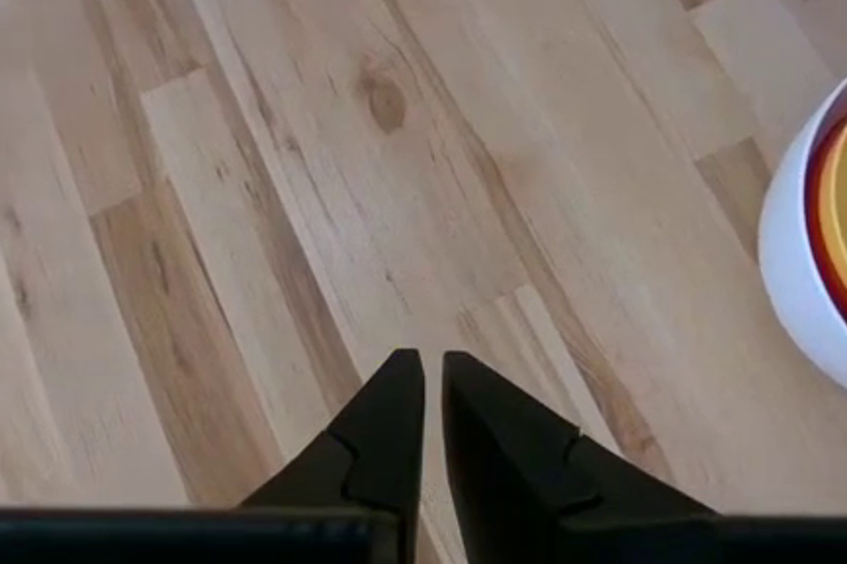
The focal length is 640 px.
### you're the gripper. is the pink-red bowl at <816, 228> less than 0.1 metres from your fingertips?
No

